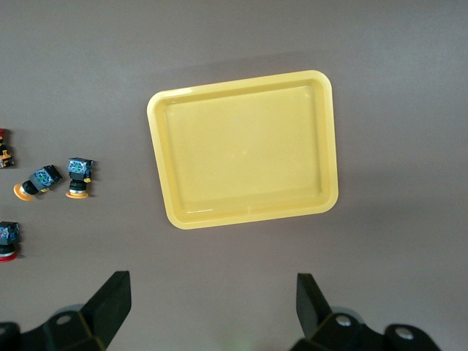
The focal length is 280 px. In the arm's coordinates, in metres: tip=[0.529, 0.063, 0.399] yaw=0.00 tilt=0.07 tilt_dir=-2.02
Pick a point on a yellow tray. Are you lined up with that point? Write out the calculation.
Yellow tray: at (246, 153)
Spot straight below the gripper: (234, 170)
Gap right in the picture ≈ 0.023 m
Gap up in the picture ≈ 0.033 m
Picture right, in the arm's axes = (cos(yaw), sin(yaw)) = (cos(0.00), sin(0.00)) = (1.000, 0.000)
Picture up, in the arm's axes = (-sin(yaw), cos(yaw)) = (0.000, 1.000)
Move = gap right * picture right + gap up * picture up = 0.023 * (1.000, 0.000) + 0.033 * (0.000, 1.000) = (0.023, 0.033) m
Goal = tip + move = (0.529, 0.063) + (0.023, 0.033) = (0.552, 0.096) m
Length of the move = sqrt(0.023^2 + 0.033^2) = 0.040 m
Lined up (within 0.02 m)? 0.040 >= 0.02, so no
